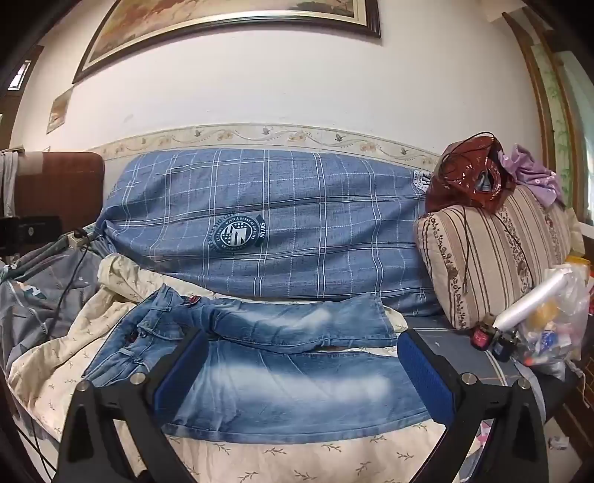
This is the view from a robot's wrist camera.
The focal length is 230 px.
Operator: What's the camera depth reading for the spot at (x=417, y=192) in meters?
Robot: 0.646 m or so.
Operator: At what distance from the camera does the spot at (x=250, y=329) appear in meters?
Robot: Close to 0.397 m.
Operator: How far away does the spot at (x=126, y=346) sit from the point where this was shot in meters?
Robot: Its depth is about 0.315 m.
